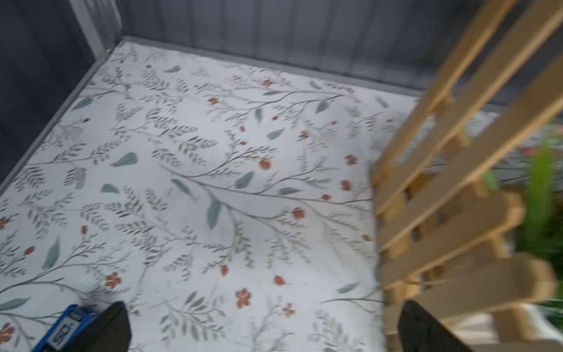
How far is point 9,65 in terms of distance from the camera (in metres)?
0.315

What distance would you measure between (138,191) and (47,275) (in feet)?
0.354

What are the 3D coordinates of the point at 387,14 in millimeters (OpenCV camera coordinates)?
(154, -223, 404)

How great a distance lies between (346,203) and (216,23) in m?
0.341

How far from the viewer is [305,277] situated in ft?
0.960

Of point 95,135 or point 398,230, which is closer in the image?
point 398,230

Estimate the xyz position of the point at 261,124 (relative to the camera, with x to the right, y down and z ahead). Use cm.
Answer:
(-3.0, -6.9, 38.5)

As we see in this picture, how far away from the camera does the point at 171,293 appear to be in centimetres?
26.6

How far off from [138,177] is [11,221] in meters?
0.130

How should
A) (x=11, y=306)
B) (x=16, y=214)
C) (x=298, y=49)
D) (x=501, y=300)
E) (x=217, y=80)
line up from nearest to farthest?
(x=501, y=300), (x=11, y=306), (x=16, y=214), (x=217, y=80), (x=298, y=49)

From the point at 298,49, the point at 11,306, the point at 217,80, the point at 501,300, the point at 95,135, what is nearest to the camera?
the point at 501,300

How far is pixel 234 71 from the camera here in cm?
43.2

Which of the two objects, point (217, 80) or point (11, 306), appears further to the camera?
point (217, 80)

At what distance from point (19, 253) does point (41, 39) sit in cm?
27.8

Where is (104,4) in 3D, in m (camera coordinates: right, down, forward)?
(-0.292, -0.264, 0.416)

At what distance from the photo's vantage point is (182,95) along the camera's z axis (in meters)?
0.391

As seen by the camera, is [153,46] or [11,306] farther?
[153,46]

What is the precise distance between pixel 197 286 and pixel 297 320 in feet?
0.332

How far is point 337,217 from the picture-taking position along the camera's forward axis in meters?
0.331

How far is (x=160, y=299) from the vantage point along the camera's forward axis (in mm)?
262

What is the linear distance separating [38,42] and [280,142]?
0.360 m

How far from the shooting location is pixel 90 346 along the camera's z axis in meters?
0.075

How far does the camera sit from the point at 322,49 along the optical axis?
45.8cm
